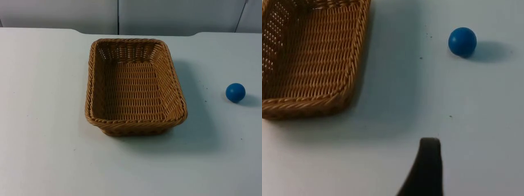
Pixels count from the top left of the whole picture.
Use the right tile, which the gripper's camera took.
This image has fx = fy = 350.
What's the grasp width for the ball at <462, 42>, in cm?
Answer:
I'd say 4.2 cm.
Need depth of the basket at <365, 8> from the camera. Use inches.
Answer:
About 22.5 in.
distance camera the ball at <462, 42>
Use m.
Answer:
The camera is 0.510 m from the ball at <462, 42>.
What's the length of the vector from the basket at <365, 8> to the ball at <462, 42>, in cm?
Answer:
Best guess: 17.4 cm.
